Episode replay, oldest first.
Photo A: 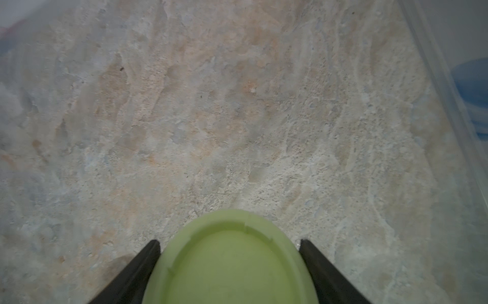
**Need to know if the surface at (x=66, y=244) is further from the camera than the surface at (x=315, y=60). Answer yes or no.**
Yes.

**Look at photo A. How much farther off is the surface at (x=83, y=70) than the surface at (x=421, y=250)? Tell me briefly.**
Just about 3.7 cm.

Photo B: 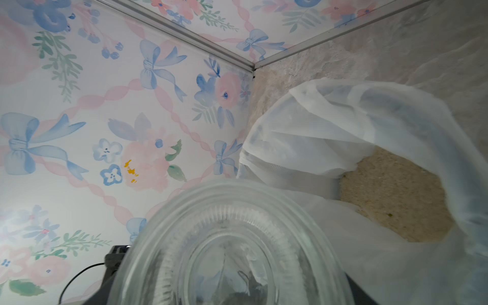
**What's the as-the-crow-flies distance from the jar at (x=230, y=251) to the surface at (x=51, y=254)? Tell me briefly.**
Looks like 69.5 cm.

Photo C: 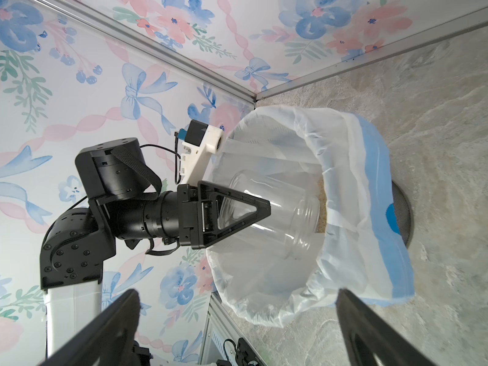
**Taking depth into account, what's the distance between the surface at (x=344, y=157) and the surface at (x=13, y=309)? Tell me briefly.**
Just about 76.7 cm.

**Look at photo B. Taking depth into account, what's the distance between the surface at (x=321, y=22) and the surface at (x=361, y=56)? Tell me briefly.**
Straight line: 14.4 cm.

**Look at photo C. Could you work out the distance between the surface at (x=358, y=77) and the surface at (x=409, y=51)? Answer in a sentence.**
That's roughly 9.1 cm.

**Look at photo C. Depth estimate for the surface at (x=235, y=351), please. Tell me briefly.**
Close to 62.6 cm.

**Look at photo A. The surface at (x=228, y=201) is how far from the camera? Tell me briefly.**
Estimated at 16.3 cm.

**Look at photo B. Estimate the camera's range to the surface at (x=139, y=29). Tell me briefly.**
Estimated at 54.9 cm.

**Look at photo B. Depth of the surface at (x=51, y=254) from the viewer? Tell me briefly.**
48.4 cm or so.

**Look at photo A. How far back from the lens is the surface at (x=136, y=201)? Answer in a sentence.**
It's roughly 17.5 cm from the lens.

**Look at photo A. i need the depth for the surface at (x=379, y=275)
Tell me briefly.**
Looks like 14.7 cm.

